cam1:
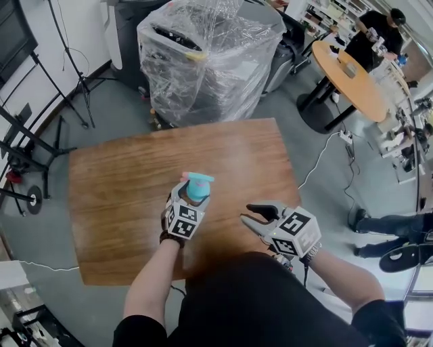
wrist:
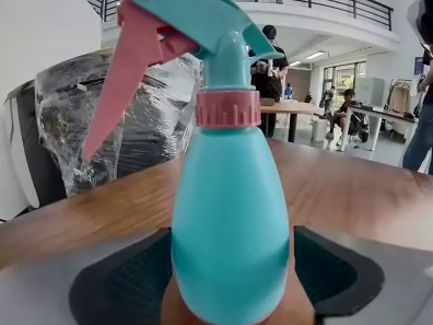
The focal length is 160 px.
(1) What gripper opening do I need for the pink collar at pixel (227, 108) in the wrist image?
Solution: 16 mm
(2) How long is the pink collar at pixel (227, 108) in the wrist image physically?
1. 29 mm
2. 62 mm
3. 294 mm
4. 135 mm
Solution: 1. 29 mm
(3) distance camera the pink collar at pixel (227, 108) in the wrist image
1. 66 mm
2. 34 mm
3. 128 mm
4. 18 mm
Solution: 1. 66 mm
